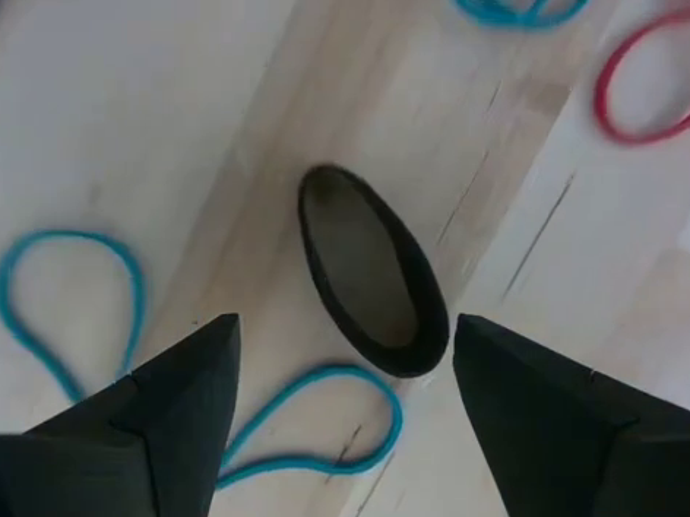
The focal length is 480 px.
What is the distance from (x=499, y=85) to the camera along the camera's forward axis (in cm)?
12.7

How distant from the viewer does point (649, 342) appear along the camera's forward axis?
0.14 metres

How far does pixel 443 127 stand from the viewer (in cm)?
12.7

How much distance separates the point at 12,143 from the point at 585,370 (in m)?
0.14

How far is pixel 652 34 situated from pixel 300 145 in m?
0.10

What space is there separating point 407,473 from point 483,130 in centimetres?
9.6

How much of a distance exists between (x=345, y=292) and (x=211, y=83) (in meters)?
0.06

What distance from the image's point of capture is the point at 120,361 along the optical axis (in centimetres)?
12.3

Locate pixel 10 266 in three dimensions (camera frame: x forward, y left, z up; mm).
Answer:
(117, 87, -2)

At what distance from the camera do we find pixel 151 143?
119 mm

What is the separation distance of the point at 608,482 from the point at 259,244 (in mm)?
89

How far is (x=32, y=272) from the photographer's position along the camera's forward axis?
0.12 metres

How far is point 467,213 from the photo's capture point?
0.13m

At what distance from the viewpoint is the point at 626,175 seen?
13.3cm

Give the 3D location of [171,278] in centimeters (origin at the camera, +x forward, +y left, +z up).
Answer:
(12.2, 4.6, -0.5)

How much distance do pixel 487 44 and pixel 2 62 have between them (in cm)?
12.4

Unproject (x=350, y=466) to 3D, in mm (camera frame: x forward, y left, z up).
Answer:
(132, -1, -58)

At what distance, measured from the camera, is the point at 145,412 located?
6.1 cm
